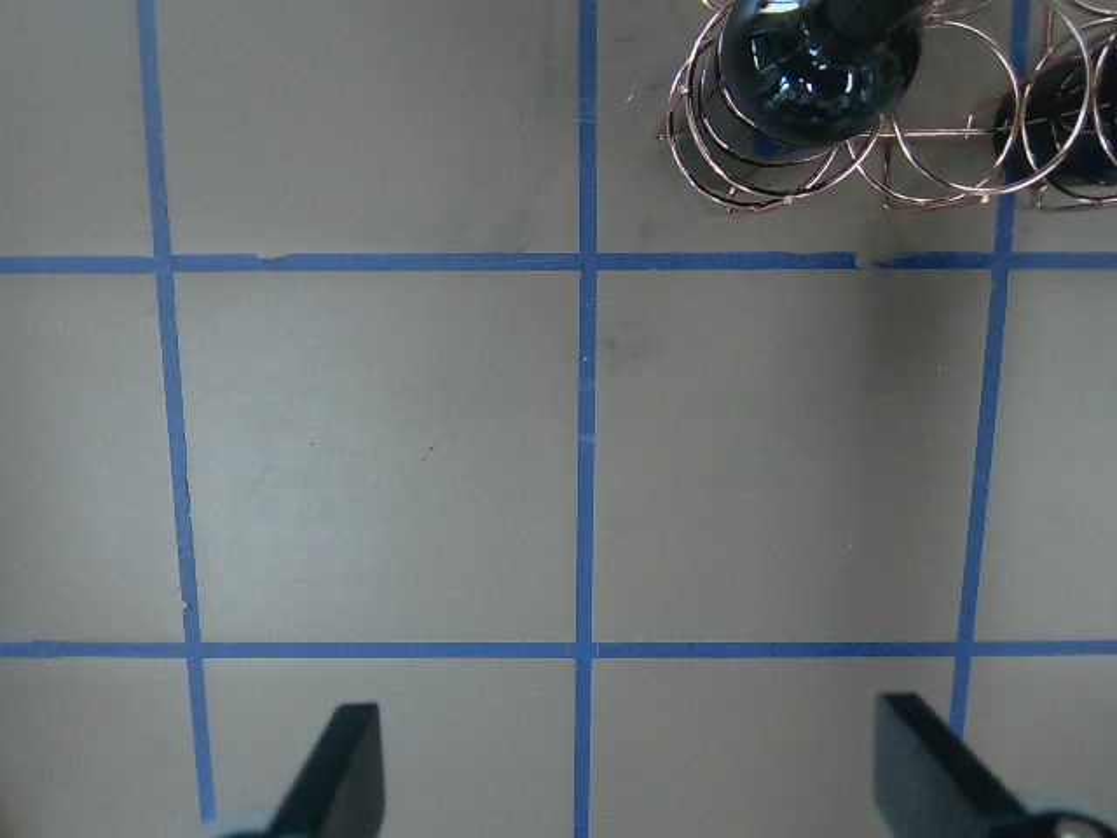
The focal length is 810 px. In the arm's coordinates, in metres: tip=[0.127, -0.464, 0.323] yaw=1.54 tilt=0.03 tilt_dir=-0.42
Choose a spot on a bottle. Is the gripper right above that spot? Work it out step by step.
Bottle: at (812, 70)
Spot straight below the gripper: (590, 450)
Offset right in the image ≈ 0.074 m
Offset up in the image ≈ 0.161 m
Image right, in the arm's axes = (cos(yaw), sin(yaw)) = (cos(1.54), sin(1.54)) = (0.031, 1.000)
Image up, in the arm's axes = (-sin(yaw), cos(yaw)) = (-1.000, 0.031)
Move = offset right × image right + offset up × image up = 0.074 × (0.031, 1.000) + 0.161 × (-1.000, 0.031) = (-0.159, 0.079) m
New position = tip + move = (0.127, -0.464) + (-0.159, 0.079) = (-0.032, -0.385) m
Distance to move = √((-0.159)² + 0.079²) = 0.178 m
Lined up (within 0.02 m)? 0.178 ≥ 0.02, so no
